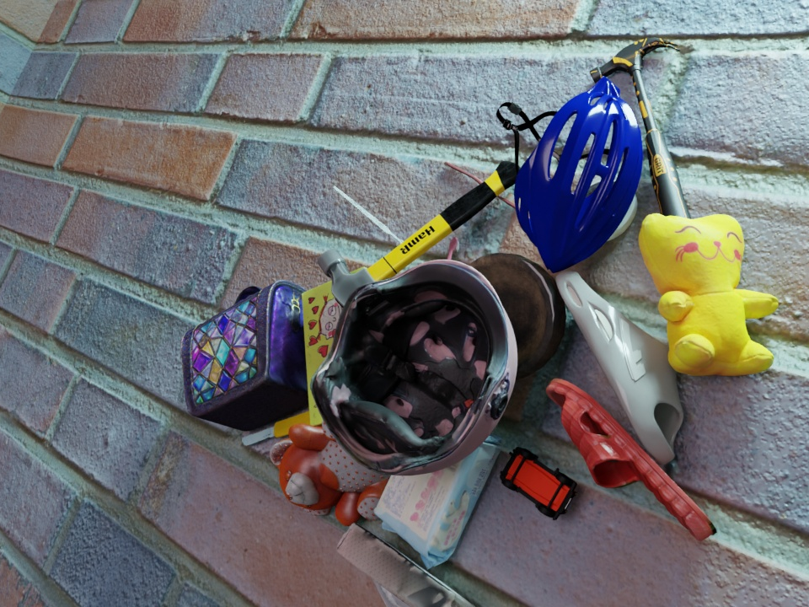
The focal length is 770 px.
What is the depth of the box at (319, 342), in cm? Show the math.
Endpoints: (312, 288), (320, 425)
True span ≈ 20.2 cm
Span in pixels = √((320 − 312)² + (425 − 288)²) = 137 px
Depth = focal length × true span ÷ span in pixels = 770 × 20.2 ÷ 137 = 113.5 cm
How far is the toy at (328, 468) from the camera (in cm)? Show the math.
Endpoints: (274, 444), (375, 518)
True span ≈ 17.3 cm
Span in pixels = √((375 − 274)² + (518 − 444)²) = 125 px
Depth = focal length × true span ÷ span in pixels = 770 × 17.3 ÷ 125 = 106.6 cm
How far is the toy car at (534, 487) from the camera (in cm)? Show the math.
Endpoints: (507, 461), (570, 504)
True span ≈ 9.0 cm
Span in pixels = √((570 − 507)² + (504 − 461)²) = 76 px
Depth = focal length × true span ÷ span in pixels = 770 × 9.0 ÷ 76 = 91.2 cm
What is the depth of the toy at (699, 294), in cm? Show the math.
Endpoints: (709, 215), (708, 376)
True span ≈ 18.0 cm
Span in pixels = √((709 − 708)² + (376 − 215)²) = 161 px
Depth = focal length × true span ÷ span in pixels = 770 × 18.0 ÷ 161 = 86.1 cm
